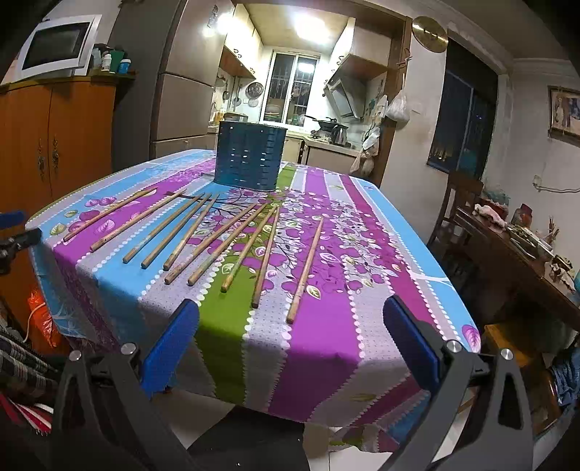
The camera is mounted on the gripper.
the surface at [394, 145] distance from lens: 1.436 metres.
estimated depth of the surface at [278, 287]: 0.223 metres.
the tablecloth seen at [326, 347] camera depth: 0.166 metres.
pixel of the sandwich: Not in view.
